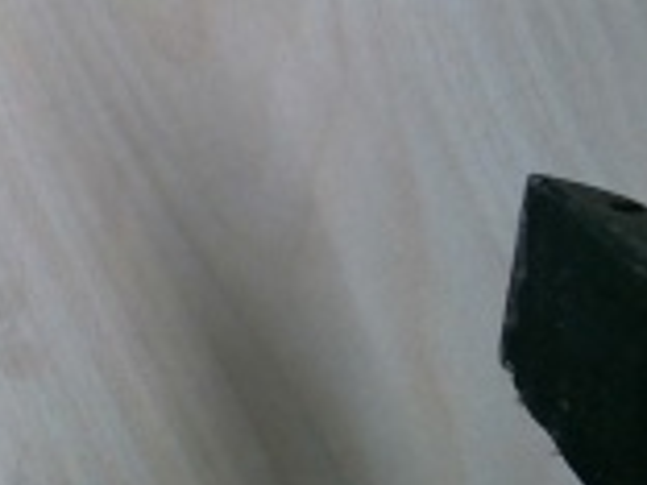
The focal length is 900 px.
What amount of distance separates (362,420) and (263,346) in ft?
0.066

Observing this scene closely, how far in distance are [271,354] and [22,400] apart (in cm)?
4.2

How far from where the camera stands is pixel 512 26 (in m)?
0.158

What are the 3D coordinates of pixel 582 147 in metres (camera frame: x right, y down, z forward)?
(0.041, -0.016, 0.160)

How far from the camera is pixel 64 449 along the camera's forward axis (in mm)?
149

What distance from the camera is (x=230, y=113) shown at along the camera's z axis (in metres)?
0.151

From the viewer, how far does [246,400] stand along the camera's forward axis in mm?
153

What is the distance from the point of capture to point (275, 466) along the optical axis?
15.4 centimetres

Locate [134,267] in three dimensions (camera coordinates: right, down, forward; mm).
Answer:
(-32, 4, 149)

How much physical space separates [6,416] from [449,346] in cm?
7.4

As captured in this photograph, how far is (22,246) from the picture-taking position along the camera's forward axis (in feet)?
0.481

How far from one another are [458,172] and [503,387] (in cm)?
3.6

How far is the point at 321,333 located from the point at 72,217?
0.150ft

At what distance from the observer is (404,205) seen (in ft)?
0.510

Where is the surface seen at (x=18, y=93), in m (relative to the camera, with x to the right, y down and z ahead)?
(-0.052, -0.025, 0.146)

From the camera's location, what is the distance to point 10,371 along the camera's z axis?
14.7 cm

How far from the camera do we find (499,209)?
0.158 metres

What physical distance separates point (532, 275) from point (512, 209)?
0.205ft
